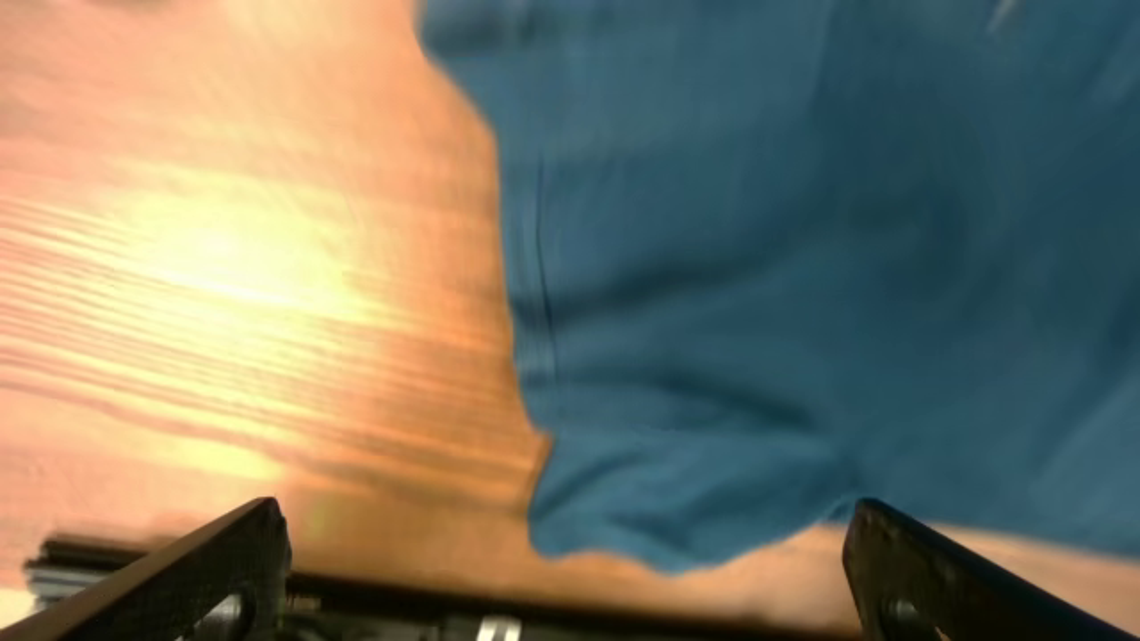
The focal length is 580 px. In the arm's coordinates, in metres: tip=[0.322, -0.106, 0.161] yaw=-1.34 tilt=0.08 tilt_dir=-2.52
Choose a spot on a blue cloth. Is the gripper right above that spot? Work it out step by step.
Blue cloth: at (822, 178)
Going straight down, the gripper lands at: (557, 195)
Gap right in the picture ≈ 0.111 m
Gap up in the picture ≈ 0.007 m
Picture right, in the arm's axes = (cos(yaw), sin(yaw)) = (cos(-1.34), sin(-1.34)) = (0.229, -0.973)
Picture up, in the arm's axes = (-sin(yaw), cos(yaw)) = (0.973, 0.229)
Move = gap right × picture right + gap up × picture up = 0.111 × (0.229, -0.973) + 0.007 × (0.973, 0.229) = (0.032, -0.106) m
Goal = tip + move = (0.322, -0.106) + (0.032, -0.106) = (0.354, -0.212) m
Length of the move = √(0.032² + (-0.106)²) = 0.111 m
Lined up (within 0.02 m)? 0.111 ≥ 0.02, so no
